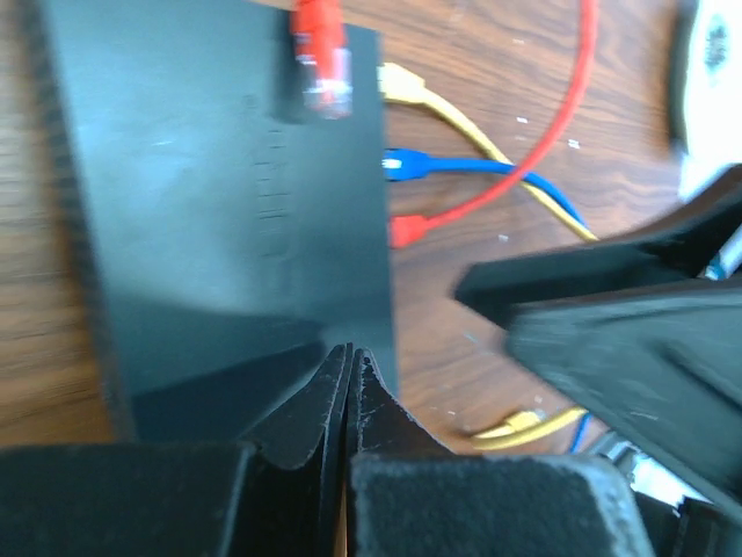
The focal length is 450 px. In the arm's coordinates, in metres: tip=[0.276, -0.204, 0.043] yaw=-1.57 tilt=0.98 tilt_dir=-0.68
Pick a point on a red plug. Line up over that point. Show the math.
Red plug: pixel (408, 229)
Where the gripper would land: (328, 348)
Offset right in the image ~ 0.050 m
Offset up in the image ~ 0.041 m
Image right, in the arm's axes = (cos(yaw), sin(yaw)) = (cos(-1.57), sin(-1.57)) = (0.001, -1.000)
Image up, in the arm's axes = (-sin(yaw), cos(yaw)) = (1.000, 0.001)
Move = offset right * image right + offset up * image up = 0.050 * (0.001, -1.000) + 0.041 * (1.000, 0.001) = (0.041, -0.050) m
Target = tip + move = (0.276, -0.204) + (0.041, -0.050) = (0.317, -0.254) m
Distance to move = sqrt(0.041**2 + (-0.050)**2) = 0.065 m
Lined up before moving (within 0.02 m)? 0.065 >= 0.02, so no
